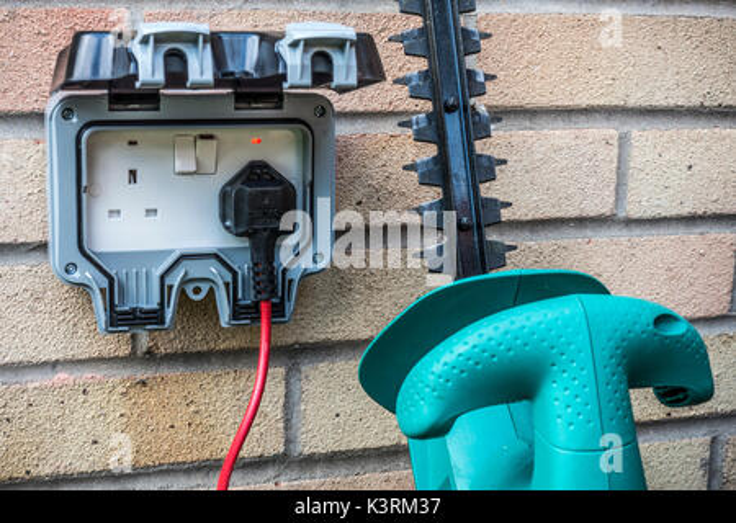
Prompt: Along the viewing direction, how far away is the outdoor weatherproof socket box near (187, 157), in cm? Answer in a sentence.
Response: The z-distance from the camera to the outdoor weatherproof socket box near (187, 157) is 80.9 centimetres.

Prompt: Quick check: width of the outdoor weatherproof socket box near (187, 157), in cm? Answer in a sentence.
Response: For the outdoor weatherproof socket box near (187, 157), the width is 21.5 centimetres.

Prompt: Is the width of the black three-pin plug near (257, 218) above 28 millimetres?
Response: Yes.

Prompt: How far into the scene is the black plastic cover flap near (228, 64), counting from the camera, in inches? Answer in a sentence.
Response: Along the camera's viewing axis, the black plastic cover flap near (228, 64) is 29.0 inches out.

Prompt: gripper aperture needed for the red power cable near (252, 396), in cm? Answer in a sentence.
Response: Edge to edge, the red power cable near (252, 396) spans 0.7 centimetres.

